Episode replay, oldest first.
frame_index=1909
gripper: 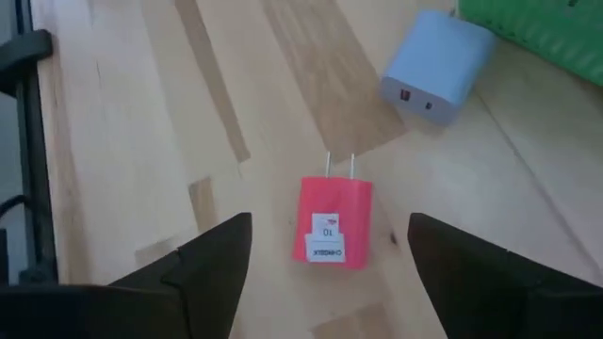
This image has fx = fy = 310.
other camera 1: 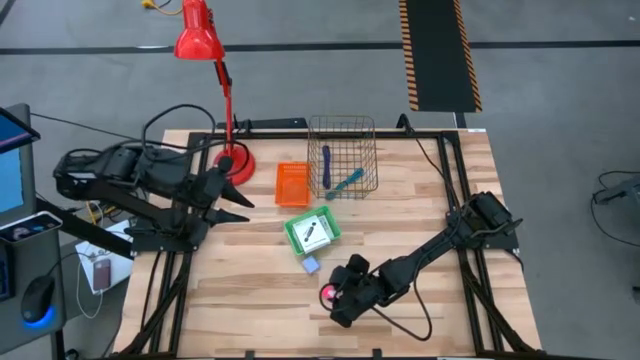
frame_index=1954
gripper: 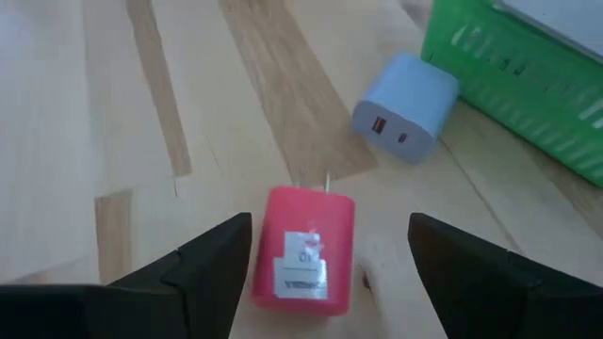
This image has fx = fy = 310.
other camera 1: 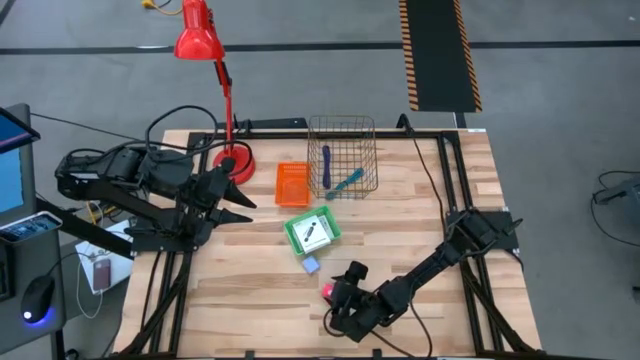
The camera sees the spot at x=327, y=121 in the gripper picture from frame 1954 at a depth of 172 millimeters.
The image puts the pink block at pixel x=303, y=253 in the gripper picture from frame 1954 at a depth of 100 millimeters.
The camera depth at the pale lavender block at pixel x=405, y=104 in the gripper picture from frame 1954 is 147 millimeters.
